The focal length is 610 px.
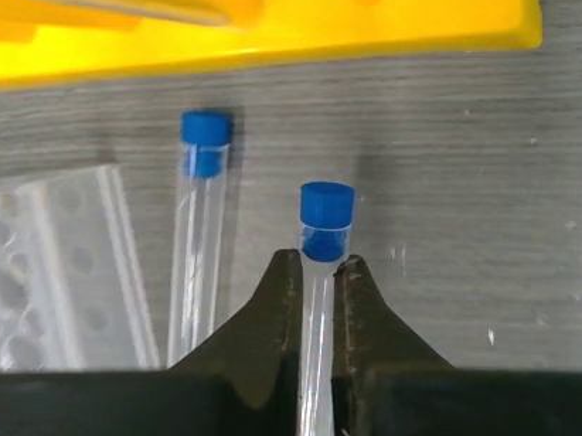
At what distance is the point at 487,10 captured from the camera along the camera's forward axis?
133mm

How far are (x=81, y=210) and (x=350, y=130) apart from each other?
7.7cm

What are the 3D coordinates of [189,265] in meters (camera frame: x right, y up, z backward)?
(-0.030, -0.014, -0.186)

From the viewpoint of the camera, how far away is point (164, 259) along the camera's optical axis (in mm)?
188

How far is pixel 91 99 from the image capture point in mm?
184

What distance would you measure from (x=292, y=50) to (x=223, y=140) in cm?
3.2

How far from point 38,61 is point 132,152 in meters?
0.035

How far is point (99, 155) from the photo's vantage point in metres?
0.189

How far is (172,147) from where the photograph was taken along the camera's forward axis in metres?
0.180

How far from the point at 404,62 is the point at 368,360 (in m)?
0.095

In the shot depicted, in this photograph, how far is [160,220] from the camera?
186 mm

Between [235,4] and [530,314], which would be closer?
[235,4]

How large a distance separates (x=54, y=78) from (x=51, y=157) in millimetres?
27

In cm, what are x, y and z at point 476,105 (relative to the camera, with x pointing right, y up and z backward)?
(4.7, 2.8, -15.1)

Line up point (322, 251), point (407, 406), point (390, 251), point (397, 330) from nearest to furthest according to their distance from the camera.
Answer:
point (407, 406) → point (397, 330) → point (322, 251) → point (390, 251)

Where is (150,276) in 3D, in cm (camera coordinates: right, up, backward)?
(-4.2, -1.8, -19.0)

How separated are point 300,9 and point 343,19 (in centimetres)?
1.1

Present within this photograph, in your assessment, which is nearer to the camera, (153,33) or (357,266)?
(357,266)

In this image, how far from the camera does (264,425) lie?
45 mm

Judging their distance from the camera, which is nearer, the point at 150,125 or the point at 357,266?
the point at 357,266

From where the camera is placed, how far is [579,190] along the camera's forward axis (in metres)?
0.148

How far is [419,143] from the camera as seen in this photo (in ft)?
0.518

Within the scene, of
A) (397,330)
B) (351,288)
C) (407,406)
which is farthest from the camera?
(351,288)
